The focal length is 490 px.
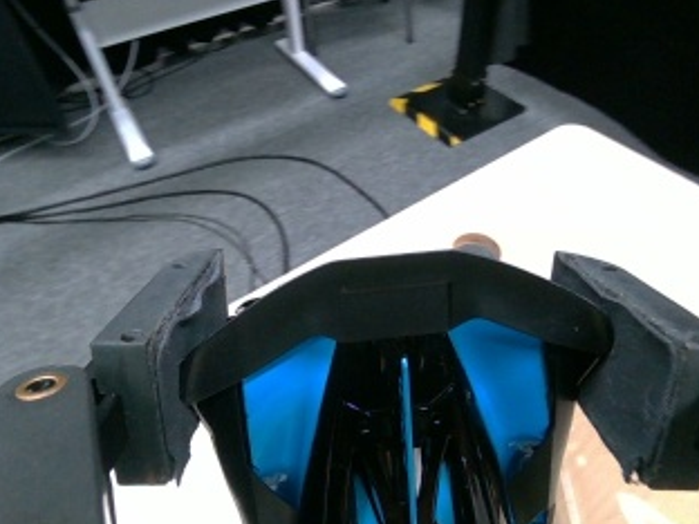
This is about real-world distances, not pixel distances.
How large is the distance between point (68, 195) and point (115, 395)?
1687 millimetres

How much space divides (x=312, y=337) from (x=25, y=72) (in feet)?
5.895

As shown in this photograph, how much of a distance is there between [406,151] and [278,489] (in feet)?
5.066

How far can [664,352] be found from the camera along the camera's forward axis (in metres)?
0.069

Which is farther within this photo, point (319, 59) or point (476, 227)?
point (319, 59)

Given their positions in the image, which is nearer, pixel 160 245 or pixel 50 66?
pixel 160 245

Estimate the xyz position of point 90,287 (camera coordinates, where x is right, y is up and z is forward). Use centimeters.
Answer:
(-68.1, -6.8, 126.7)

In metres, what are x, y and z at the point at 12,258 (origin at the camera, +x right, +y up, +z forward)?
(-0.946, 0.009, 1.345)

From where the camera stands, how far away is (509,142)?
5.088ft

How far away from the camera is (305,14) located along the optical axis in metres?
2.000

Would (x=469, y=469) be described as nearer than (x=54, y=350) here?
Yes

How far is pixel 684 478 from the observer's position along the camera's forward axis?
72 mm

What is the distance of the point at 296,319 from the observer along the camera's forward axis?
0.072m

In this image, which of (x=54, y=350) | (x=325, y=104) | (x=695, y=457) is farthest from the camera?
(x=325, y=104)

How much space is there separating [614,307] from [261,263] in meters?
1.244

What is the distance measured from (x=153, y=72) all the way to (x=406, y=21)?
43.91 inches

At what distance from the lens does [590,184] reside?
52.4 centimetres

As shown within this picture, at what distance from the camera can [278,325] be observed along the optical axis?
0.238 feet

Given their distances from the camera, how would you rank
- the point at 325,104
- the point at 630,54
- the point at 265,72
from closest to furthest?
the point at 630,54
the point at 325,104
the point at 265,72

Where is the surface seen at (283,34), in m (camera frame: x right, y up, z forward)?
(-0.296, 1.018, 2.163)

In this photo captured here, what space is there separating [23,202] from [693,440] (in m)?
1.795

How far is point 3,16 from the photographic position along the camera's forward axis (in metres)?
1.322

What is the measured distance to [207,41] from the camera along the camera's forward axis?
6.973 feet
